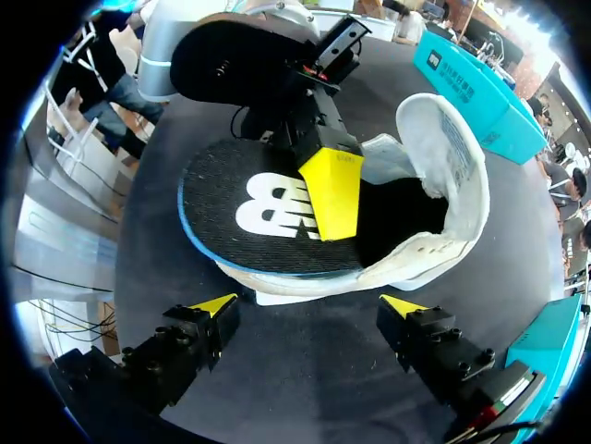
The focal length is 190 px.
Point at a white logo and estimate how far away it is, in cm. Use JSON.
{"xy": [292, 208], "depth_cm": 8.4}
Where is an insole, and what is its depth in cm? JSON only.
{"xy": [245, 212], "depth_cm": 7.3}
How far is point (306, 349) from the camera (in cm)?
16.9
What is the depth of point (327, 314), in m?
0.180
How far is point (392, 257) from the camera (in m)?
0.093
